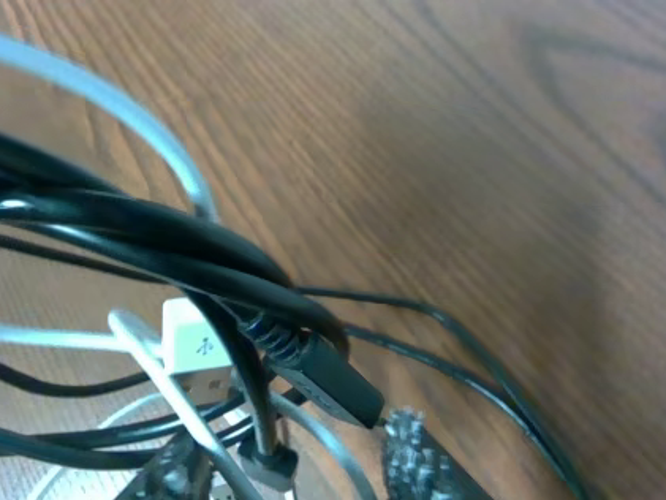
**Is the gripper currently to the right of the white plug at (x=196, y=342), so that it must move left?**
Yes.

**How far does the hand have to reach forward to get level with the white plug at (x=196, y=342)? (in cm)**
Approximately 0.8 cm.

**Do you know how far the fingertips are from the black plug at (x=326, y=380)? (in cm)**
Approximately 1.9 cm.

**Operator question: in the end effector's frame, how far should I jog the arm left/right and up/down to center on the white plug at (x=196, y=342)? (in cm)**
1.5 cm left; 2.3 cm up.

